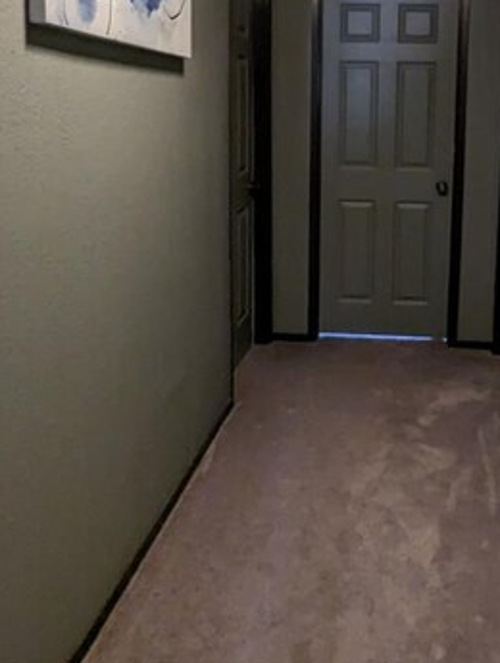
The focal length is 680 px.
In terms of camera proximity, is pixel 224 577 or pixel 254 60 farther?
pixel 254 60

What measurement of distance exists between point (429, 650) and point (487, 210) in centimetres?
229

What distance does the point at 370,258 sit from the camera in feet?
12.5

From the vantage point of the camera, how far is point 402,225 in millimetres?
3698

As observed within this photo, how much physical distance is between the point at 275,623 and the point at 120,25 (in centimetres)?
158

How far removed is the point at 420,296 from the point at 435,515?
1.69 metres

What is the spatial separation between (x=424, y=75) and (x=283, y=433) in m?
1.96

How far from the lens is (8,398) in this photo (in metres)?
1.49

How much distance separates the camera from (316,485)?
259 centimetres

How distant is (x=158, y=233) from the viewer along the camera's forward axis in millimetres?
2166

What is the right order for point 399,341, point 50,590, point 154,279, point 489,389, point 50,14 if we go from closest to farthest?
point 50,14 < point 50,590 < point 154,279 < point 489,389 < point 399,341

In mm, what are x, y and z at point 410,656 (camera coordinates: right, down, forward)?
(418, 773, 1842)

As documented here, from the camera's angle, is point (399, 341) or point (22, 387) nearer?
point (22, 387)

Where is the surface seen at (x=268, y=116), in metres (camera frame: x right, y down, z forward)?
(0.10, -1.18, 3.57)

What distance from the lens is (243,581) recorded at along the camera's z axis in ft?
7.09

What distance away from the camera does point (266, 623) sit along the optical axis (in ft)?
6.55

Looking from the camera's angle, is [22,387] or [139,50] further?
[139,50]

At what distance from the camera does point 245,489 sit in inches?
103

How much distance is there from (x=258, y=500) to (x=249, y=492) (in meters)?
0.06

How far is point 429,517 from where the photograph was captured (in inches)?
92.6

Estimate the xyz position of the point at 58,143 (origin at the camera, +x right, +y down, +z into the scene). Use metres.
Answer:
(-0.41, -0.43, 1.54)

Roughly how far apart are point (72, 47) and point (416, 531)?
1.75 metres

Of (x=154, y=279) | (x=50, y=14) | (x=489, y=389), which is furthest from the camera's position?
(x=489, y=389)
